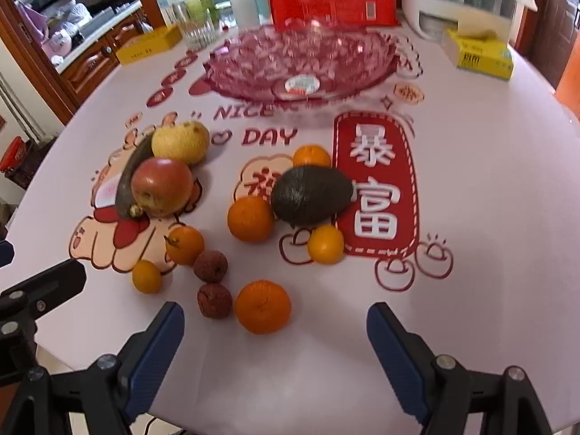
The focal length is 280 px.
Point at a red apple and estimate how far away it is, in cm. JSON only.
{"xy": [162, 183], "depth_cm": 26.2}
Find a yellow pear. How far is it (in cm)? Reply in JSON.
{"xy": [185, 143], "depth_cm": 29.2}
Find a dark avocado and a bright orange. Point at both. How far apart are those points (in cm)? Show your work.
Dark avocado: pixel (310, 194), depth ≈ 23.3 cm
Bright orange: pixel (263, 305), depth ≈ 20.7 cm
Difference across the image ≈ 9.8 cm
Depth difference = 23.3 − 20.7 = 2.6 cm
Distance = √(difference across the image² + depth difference²) = √(9.8² + 2.6²) = 10.1 cm
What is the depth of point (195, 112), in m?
0.40
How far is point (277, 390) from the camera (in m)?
0.21
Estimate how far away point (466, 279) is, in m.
0.22
